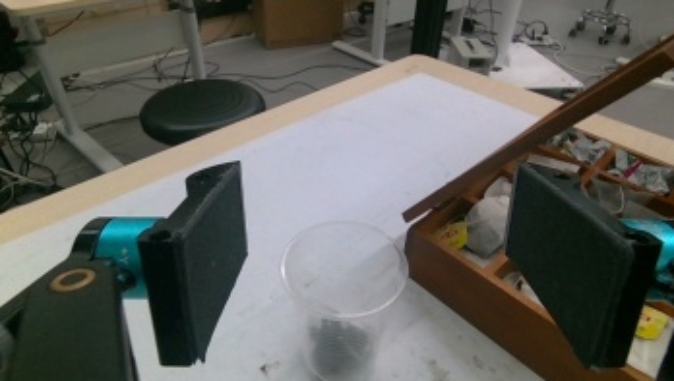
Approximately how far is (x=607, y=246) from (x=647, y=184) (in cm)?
38.7

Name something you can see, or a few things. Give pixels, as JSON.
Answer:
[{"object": "clear plastic cup", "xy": [343, 296]}]

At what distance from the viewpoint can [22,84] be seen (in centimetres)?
200.5

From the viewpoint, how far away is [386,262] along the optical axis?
0.252m

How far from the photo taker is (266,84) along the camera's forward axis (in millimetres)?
2199

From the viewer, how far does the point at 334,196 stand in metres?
0.428

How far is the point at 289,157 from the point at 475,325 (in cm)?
27.1

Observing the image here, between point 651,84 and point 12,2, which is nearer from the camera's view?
point 12,2

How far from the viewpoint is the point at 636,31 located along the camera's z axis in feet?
9.894

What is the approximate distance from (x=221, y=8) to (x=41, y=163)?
1421mm

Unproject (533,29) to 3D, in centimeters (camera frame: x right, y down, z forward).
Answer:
(135.2, -110.6, 285.5)

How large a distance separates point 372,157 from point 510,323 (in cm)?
25.2

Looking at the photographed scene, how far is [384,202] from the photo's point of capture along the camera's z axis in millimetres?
422

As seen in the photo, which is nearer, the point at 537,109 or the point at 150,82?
the point at 537,109

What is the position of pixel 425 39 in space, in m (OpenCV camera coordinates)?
(0.319, -0.547, 1.511)

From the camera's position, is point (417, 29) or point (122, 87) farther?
point (122, 87)

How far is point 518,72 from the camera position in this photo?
7.282ft

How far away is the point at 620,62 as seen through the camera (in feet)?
8.322
